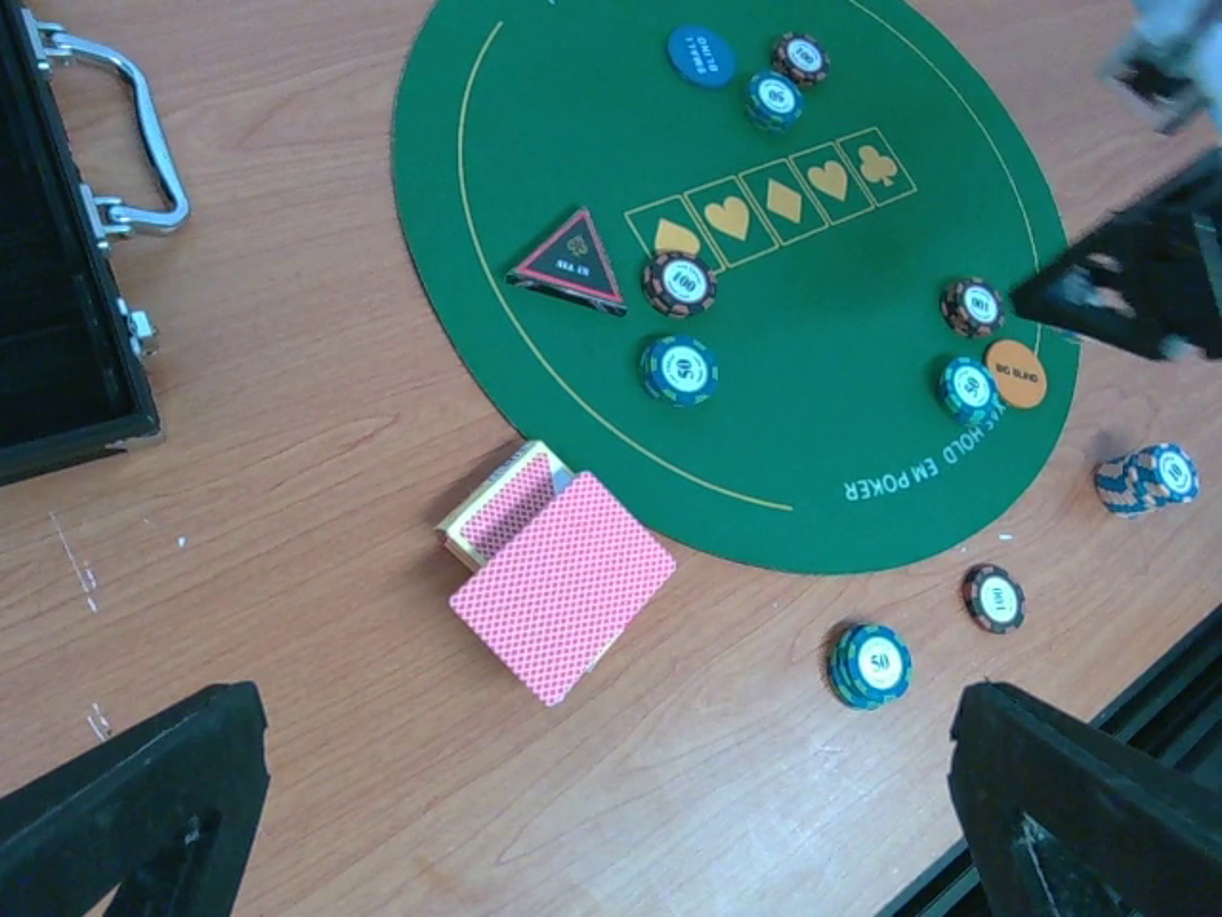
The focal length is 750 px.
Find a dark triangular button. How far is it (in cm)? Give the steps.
Pixel: (569, 268)
Opposite edges: (544, 243), (607, 312)
Size in the image = √((607 - 544)² + (312 - 243)²) = 93 px
Actual size ≈ 5.1 cm
Depth = focal length · actual size / size in the image = 750 · 5.1 / 93 = 41.1 cm
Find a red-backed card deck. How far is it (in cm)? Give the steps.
Pixel: (562, 591)
Opposite edges: (499, 655), (634, 520)
Size in the image = √((634 - 499)² + (655 - 520)²) = 191 px
Actual size ≈ 8.8 cm
Depth = focal length · actual size / size in the image = 750 · 8.8 / 191 = 34.6 cm
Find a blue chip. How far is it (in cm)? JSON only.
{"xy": [701, 56], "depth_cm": 49.2}
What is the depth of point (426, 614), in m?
0.34
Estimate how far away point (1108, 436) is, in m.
0.52
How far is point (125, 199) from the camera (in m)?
0.35
